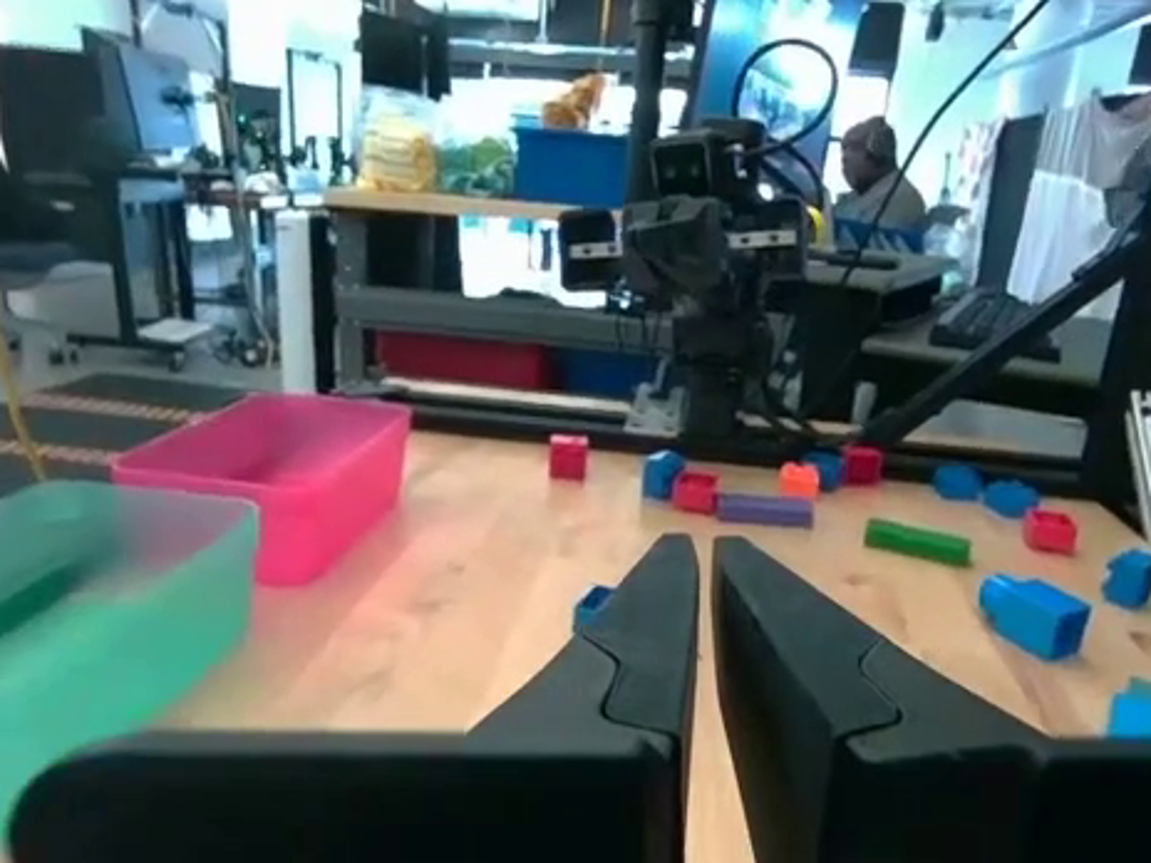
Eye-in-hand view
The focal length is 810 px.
**Which is further off, the red block at (1050, 524) or the blue block at (1038, 613)? Format: JSON**
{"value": "red block"}

**Any idea how wide the blue block at (1038, 613) is in inches? Format: JSON**
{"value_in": 1.6}

**Estimate how far the blue brick at (663, 462) lies from the blue block at (1038, 613) in the physical scene. Measure in inches. Format: JSON**
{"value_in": 11.5}

**What's the z-distance of the blue brick at (663, 462) from the camera in inches? Format: JSON**
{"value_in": 25.5}

